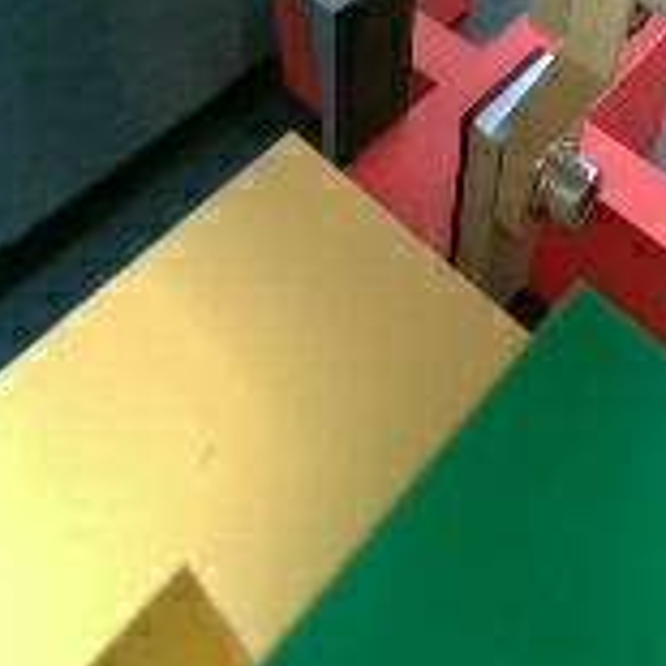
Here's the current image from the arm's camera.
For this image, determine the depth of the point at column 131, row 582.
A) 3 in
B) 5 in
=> A
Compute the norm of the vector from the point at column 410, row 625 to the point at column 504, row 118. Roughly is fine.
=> 3 in
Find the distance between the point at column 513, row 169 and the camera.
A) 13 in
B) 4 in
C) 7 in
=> B
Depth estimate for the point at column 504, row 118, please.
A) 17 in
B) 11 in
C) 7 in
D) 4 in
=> D
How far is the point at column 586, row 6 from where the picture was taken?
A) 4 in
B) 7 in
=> A
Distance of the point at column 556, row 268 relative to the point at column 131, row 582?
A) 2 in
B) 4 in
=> B
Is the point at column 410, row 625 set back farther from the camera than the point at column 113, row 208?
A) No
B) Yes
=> A
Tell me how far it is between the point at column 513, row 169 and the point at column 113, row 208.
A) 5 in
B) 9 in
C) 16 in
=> A
